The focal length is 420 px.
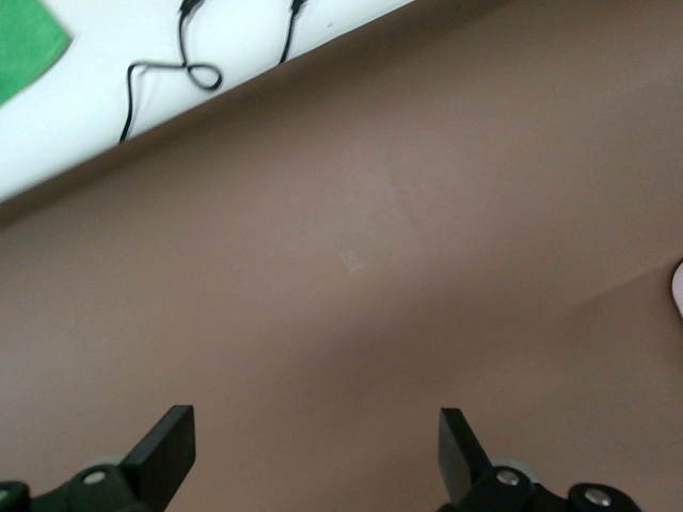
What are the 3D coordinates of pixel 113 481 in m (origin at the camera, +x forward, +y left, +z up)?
(0.103, 0.058, -0.055)

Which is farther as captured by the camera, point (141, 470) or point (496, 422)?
point (496, 422)

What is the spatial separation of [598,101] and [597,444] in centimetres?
40.9

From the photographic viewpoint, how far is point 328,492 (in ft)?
1.71

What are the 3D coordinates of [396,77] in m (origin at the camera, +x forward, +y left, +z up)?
(0.480, -0.060, 0.214)

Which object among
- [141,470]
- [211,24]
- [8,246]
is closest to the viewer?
[141,470]

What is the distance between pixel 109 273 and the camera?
1.673ft

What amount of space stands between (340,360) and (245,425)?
0.15 metres

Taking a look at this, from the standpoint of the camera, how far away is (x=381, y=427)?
1.670 ft

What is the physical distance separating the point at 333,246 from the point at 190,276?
17.9 cm

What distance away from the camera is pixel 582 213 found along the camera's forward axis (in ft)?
1.58

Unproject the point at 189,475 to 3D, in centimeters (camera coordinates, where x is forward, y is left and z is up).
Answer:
(52.7, 20.0, -27.6)

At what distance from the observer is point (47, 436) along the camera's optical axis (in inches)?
20.91

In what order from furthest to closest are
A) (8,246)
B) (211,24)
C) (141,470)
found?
1. (8,246)
2. (211,24)
3. (141,470)

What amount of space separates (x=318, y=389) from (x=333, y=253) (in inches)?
6.66

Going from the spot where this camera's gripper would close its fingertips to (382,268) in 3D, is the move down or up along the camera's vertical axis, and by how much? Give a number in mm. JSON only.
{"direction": "up", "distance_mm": 53}

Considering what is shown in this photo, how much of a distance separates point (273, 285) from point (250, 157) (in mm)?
156

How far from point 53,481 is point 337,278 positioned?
45.6 cm

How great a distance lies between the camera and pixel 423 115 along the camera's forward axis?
0.48 meters

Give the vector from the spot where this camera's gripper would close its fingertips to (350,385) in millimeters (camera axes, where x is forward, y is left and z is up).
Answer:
(343, -17, -91)

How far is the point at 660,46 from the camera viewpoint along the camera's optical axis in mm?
467

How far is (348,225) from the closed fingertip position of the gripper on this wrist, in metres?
0.35

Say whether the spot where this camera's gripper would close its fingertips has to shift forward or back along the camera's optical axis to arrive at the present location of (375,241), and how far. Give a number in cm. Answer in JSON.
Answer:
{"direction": "forward", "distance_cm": 33.0}

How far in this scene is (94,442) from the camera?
528 millimetres

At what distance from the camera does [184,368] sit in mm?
514

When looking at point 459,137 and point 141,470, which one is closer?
point 141,470
